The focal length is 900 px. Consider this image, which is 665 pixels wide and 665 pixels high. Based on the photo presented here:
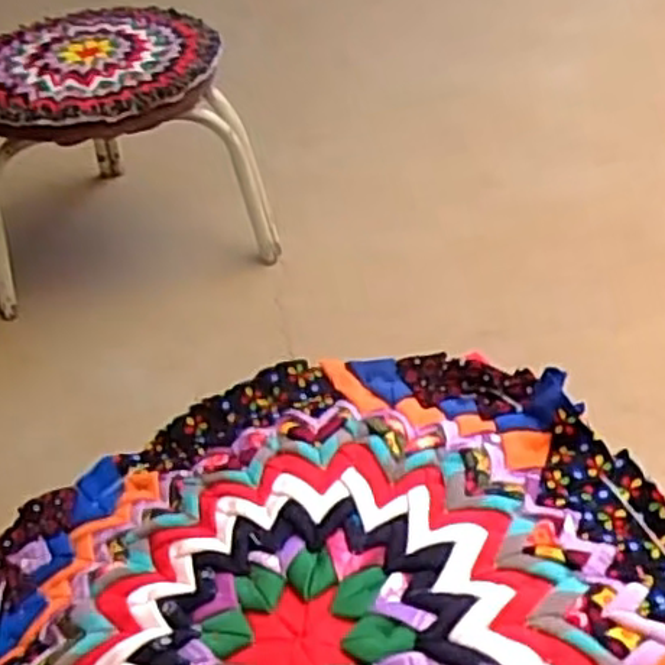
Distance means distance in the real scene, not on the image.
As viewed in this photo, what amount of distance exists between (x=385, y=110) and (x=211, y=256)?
40.2 cm

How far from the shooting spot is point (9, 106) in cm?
90.3

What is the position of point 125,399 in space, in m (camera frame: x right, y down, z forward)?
(-0.216, 0.070, 0.930)

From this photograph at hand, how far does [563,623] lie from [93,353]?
0.812 m

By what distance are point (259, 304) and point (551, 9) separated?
833 millimetres

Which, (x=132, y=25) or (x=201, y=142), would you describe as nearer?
(x=132, y=25)

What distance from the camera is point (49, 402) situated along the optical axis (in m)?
0.929

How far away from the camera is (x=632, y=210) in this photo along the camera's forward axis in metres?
1.156

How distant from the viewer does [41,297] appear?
1.096 m

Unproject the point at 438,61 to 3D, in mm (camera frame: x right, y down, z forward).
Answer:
(169, -431, 1447)

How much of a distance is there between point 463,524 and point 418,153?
1.008 metres

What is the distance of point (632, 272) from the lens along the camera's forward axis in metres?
1.066

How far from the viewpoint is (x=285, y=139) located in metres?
1.293

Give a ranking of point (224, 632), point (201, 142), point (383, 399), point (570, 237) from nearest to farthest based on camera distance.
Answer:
point (224, 632) < point (383, 399) < point (570, 237) < point (201, 142)

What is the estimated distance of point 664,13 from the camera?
148.5cm

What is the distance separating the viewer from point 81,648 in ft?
0.877

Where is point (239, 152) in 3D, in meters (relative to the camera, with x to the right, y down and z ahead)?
(-0.103, -0.198, 0.992)

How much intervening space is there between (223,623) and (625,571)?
11.5 cm

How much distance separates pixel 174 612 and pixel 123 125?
0.727 meters

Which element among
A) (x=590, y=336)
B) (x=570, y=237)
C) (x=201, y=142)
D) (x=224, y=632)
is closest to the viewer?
(x=224, y=632)

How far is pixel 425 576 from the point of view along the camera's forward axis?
0.841ft

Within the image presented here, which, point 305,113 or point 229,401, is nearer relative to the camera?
point 229,401
